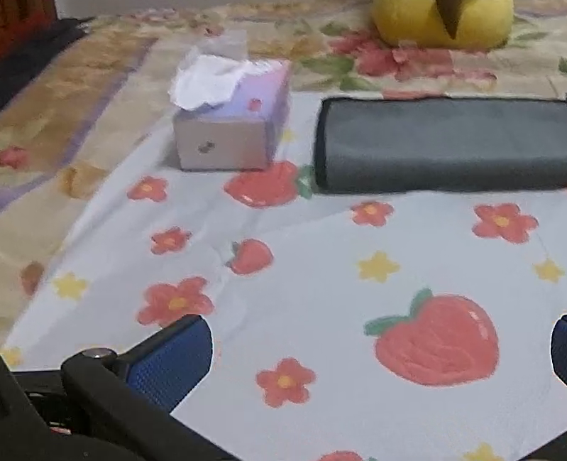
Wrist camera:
- dark grey towel (x, y): <470, 145>
- the purple tissue box near <232, 118> rearward offset from the spot at pixel <262, 430>: 7.7in
- the spot at pixel <237, 154>/the spot at pixel <478, 371> closer to camera: The spot at pixel <478, 371>
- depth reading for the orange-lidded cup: Not visible
